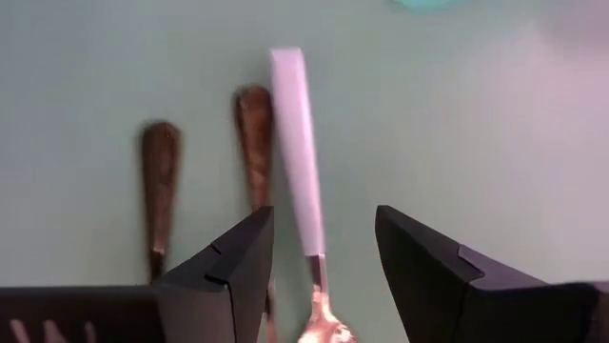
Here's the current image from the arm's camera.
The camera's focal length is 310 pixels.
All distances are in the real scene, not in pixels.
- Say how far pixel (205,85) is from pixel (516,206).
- 6.2 inches
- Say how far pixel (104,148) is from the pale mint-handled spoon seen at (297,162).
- 3.2 inches
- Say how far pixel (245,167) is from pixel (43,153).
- 3.3 inches
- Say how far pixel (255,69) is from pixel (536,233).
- 6.1 inches
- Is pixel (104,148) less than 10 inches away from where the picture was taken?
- yes
